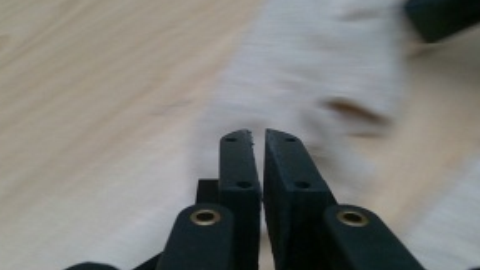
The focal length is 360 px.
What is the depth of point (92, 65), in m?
0.193
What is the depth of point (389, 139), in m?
0.158
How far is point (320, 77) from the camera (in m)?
0.178
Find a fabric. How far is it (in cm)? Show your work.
Position in the image: (310, 85)
Endpoints: (240, 47), (391, 119)
Size in the image = √((391 − 240)² + (119 − 47)²) = 167 px
Real size ≈ 8.3 cm
Depth = focal length × real size / size in the image = 360 × 8.3 / 167 = 17.9 cm
